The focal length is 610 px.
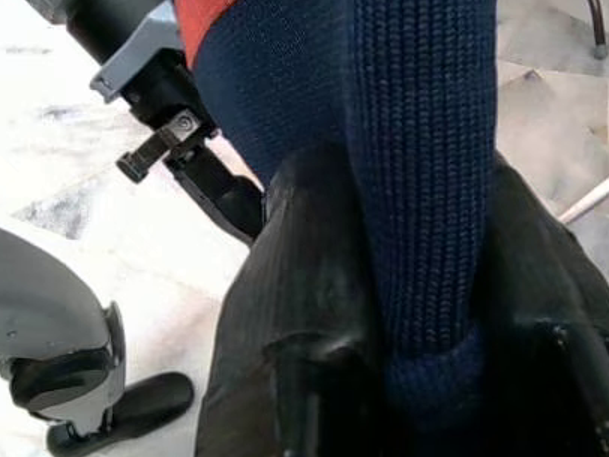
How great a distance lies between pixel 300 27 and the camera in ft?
0.330

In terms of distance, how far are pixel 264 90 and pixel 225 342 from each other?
0.064 metres

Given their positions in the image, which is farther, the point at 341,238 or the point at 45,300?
the point at 45,300

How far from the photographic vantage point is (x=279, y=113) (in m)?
0.114

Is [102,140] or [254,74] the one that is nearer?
[254,74]

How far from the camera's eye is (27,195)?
1012 millimetres

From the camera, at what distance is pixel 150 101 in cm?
24.5

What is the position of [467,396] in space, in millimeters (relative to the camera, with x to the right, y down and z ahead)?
(17, 17, 61)

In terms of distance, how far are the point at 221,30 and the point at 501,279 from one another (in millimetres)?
81

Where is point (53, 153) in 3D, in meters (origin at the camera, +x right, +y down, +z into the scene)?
(-0.420, -0.128, 1.045)

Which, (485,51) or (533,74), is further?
(533,74)

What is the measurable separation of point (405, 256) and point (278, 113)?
6.2 centimetres

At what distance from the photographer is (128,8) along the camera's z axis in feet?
0.790

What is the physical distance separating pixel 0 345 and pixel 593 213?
0.936 metres

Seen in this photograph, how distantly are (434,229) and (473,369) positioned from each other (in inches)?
0.59

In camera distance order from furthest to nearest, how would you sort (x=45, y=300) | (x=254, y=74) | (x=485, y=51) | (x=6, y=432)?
(x=6, y=432) → (x=45, y=300) → (x=254, y=74) → (x=485, y=51)

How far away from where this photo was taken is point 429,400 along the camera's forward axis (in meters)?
0.062

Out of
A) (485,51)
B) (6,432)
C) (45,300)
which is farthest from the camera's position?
(6,432)

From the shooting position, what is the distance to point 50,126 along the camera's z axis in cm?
106.8

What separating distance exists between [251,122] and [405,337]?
73mm

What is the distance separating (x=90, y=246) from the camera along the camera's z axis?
3.208ft

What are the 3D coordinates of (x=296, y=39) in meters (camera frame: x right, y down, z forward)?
(-0.001, -0.033, 0.103)

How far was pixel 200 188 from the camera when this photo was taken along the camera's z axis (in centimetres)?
26.0
